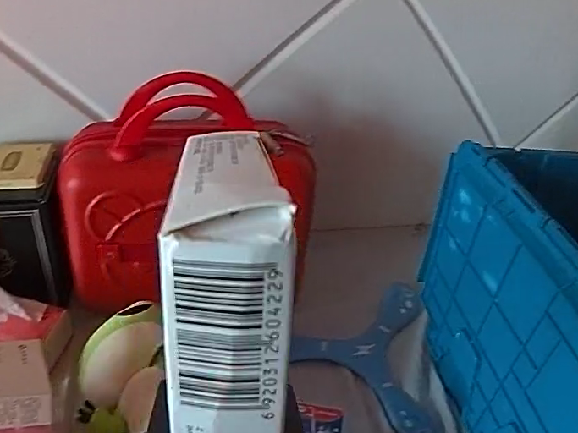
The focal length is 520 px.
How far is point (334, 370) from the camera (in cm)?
63.0
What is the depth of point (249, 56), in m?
0.652
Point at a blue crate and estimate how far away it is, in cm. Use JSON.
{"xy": [561, 371], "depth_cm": 34.1}
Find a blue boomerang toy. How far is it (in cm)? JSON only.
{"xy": [383, 371], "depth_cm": 62.8}
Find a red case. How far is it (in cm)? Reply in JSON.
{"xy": [129, 219], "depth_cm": 57.1}
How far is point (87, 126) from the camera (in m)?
0.618
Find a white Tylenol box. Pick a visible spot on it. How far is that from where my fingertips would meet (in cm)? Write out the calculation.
Where the fingertips would meet: at (219, 403), depth ≈ 13.1 cm
White Tylenol box: at (227, 354), depth ≈ 7.5 cm
Forward = object depth − fingertip depth = 7.5 − 13.1 = -5.6 cm
Right of the fingertips ≈ 0.1 cm
Down from the fingertips ≈ -2.2 cm
Distance = √(forward² + right² + down²) = √((-5.6)² + 0.1² + (-2.2)²) = 6.0 cm
